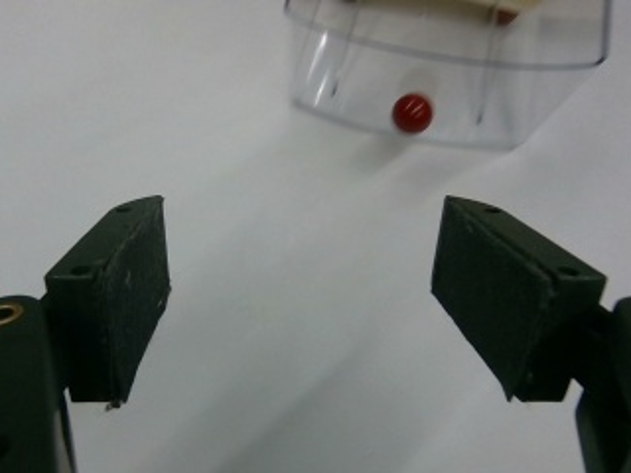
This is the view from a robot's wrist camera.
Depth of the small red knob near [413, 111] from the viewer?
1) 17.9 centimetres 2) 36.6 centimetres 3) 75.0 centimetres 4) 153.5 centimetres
1
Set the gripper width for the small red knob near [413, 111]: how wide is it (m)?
0.016 metres.
